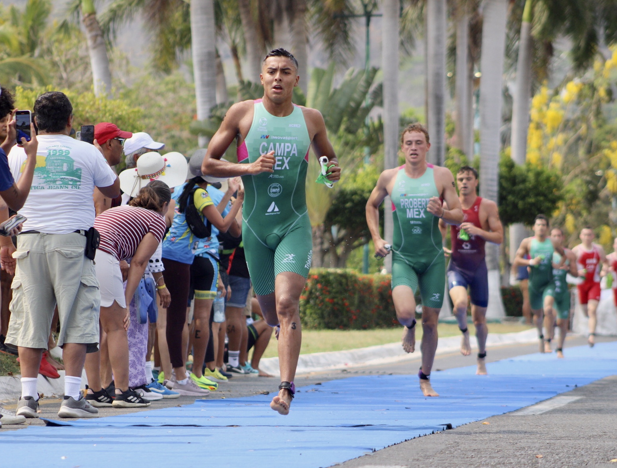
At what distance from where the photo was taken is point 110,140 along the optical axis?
16.6 m

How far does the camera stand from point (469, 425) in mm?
13647

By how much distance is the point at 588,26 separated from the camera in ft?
208

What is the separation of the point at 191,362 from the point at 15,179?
7.68 m

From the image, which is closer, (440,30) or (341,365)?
(341,365)

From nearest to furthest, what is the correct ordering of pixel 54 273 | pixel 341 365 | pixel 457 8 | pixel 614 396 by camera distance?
pixel 54 273, pixel 614 396, pixel 341 365, pixel 457 8

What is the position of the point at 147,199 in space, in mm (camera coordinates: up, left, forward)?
(289, 1347, 16413)

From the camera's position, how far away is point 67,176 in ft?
44.3

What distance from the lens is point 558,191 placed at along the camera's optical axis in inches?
2605

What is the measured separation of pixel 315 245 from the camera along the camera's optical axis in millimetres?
62655

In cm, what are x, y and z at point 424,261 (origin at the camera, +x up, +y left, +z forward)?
(-26, -110, 1851)

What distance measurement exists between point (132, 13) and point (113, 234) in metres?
48.7

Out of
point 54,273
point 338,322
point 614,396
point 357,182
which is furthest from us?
point 357,182

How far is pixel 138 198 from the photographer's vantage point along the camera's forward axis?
16.6 m

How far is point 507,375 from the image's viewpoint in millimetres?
24110

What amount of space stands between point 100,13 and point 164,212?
164 feet

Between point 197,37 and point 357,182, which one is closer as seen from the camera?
point 197,37

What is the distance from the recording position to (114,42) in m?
65.5

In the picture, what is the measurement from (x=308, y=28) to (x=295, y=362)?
49.2 m

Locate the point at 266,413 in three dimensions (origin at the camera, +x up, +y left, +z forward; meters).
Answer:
(-1.34, 0.32, 14.58)

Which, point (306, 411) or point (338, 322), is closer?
point (306, 411)

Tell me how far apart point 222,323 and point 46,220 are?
28.7 ft

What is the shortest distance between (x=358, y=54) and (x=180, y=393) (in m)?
48.5
